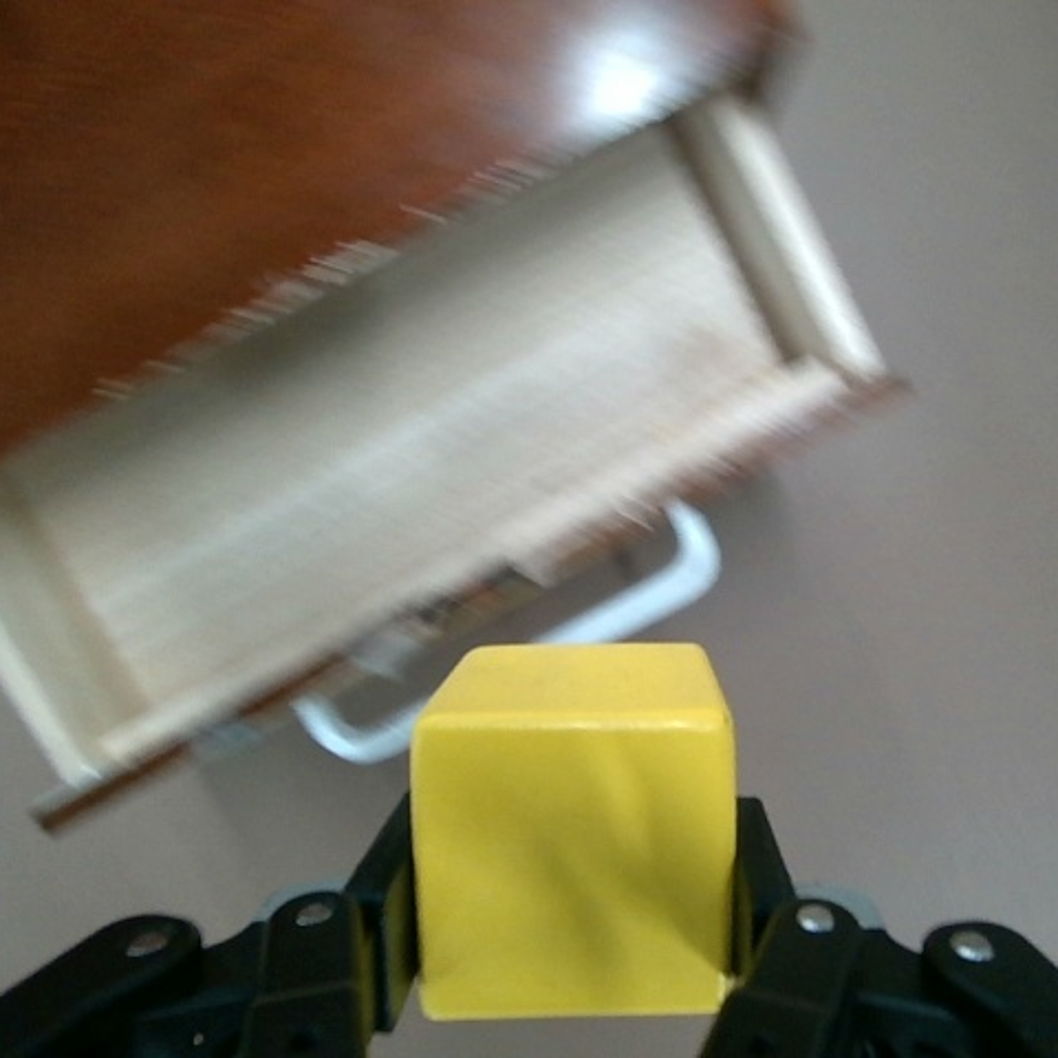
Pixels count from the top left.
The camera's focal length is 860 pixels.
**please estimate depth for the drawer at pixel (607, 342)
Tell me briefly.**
It's about 0.339 metres away.

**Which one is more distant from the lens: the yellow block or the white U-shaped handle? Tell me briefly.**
The white U-shaped handle is the more distant one.

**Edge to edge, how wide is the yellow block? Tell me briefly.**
My estimate is 0.049 metres.

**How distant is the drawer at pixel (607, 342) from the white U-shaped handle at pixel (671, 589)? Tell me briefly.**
0.102 metres or so.

